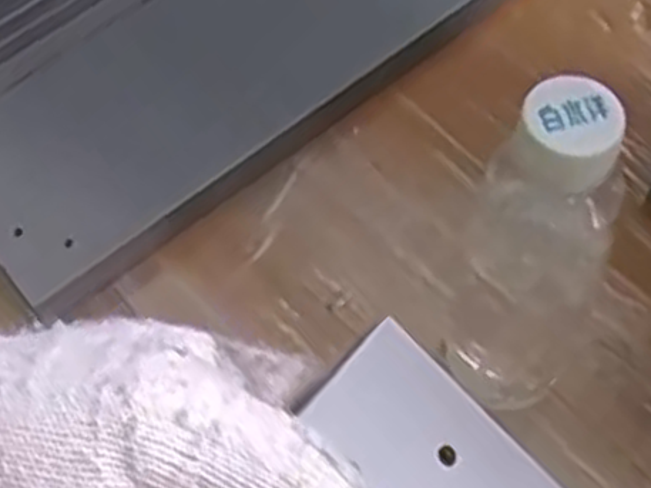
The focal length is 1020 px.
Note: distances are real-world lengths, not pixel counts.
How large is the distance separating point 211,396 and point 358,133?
342 millimetres

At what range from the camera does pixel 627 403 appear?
1.503ft

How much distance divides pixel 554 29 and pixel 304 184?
0.571 feet

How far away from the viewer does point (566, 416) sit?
0.46m

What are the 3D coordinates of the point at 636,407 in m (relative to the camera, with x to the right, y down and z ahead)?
(0.138, 0.073, 0.458)

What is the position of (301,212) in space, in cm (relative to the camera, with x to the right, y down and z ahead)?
(-1.2, -1.6, 51.5)

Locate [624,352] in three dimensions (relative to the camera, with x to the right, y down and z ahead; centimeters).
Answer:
(13.7, 5.0, 47.1)

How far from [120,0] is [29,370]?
39.7 cm

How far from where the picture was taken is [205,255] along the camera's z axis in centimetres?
49.9

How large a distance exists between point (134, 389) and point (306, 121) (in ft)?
1.11

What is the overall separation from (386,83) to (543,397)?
18.5 centimetres

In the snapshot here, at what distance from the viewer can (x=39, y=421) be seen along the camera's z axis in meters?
0.19

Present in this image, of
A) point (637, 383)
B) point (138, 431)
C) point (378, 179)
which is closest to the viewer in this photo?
point (138, 431)

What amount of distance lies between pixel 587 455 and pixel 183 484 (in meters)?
0.30

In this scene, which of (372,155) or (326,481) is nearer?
(326,481)

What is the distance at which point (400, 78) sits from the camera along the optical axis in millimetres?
543

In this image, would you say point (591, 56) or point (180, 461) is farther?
point (591, 56)

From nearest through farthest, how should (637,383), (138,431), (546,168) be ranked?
(138,431), (546,168), (637,383)

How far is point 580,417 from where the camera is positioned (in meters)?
0.46

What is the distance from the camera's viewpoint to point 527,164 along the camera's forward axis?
1.058 feet

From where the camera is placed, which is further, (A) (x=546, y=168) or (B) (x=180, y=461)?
(A) (x=546, y=168)

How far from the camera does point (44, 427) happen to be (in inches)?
7.49

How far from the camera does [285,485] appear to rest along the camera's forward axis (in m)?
0.20
